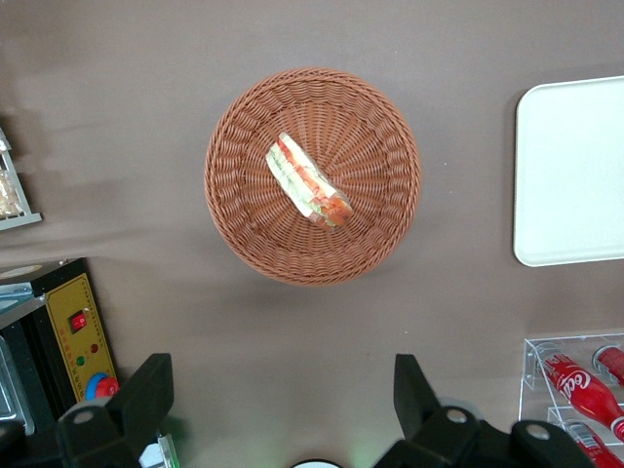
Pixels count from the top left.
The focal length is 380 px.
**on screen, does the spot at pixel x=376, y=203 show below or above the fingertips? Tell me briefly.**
The spot at pixel x=376, y=203 appears above the fingertips in the image.

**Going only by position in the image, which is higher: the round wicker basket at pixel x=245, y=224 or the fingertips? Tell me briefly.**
The round wicker basket at pixel x=245, y=224 is higher in the image.

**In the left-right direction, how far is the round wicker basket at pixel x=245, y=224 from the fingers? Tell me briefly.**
For the round wicker basket: 8.8 centimeters to the left.

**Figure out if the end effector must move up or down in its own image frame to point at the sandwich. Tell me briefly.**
The answer is up.

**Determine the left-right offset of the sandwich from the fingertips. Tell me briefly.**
Around 0.5 centimeters to the right.

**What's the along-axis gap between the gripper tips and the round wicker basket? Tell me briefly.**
Around 40.5 centimeters forward.

